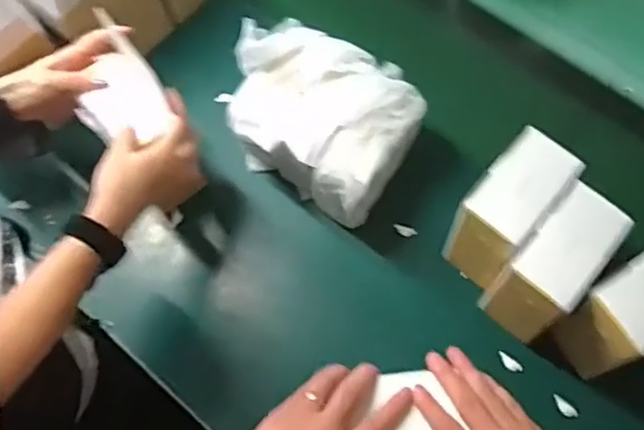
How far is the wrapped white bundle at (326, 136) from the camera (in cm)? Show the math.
Edge pixels: (235, 44), (416, 138)
Real size ≈ 24.9 cm
Size in the image = √((416 − 235)² + (138 − 44)²) = 204 px
Focal length ≈ 650 px
Depth = focal length × real size / size in the image = 650 × 24.9 / 204 = 79.3 cm
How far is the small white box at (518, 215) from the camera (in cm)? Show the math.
Edge pixels: (559, 144), (456, 268)
Real size ≈ 18.0 cm
Size in the image = √((559 − 456)² + (268 − 144)²) = 161 px
Depth = focal length × real size / size in the image = 650 × 18.0 / 161 = 72.7 cm
